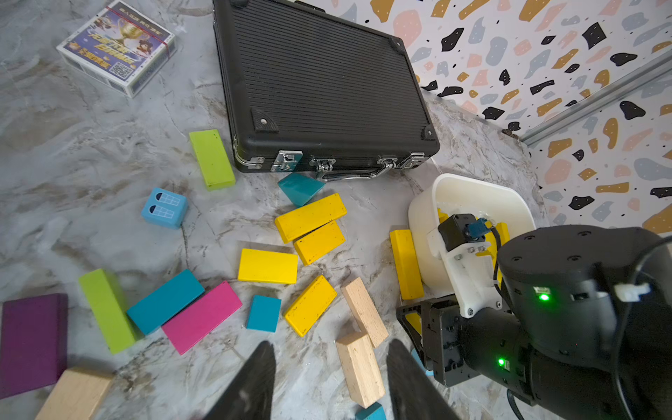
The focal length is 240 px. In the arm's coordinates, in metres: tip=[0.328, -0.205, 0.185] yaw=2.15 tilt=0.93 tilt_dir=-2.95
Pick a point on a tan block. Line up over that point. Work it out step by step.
Tan block: pixel (359, 366)
Spot straight below the gripper: (258, 330)
Error right in the picture: about 0.103 m
Error up in the picture: about -0.034 m
Picture right, in the arm's axes = (cos(yaw), sin(yaw)) = (cos(2.15), sin(2.15)) = (-0.547, 0.837)
Picture up, in the arm's axes = (-sin(yaw), cos(yaw)) = (-0.837, -0.547)
Move = error right * picture right + error up * picture up = 0.103 * (-0.547, 0.837) + (-0.034) * (-0.837, -0.547) = (-0.028, 0.105) m
Target = tip + move = (0.328, -0.205) + (-0.028, 0.105) = (0.300, -0.100) m
Distance to move = sqrt((-0.028)^2 + 0.105^2) = 0.109 m
Lined up before the move (within 0.02 m)? 0.109 >= 0.02, so no
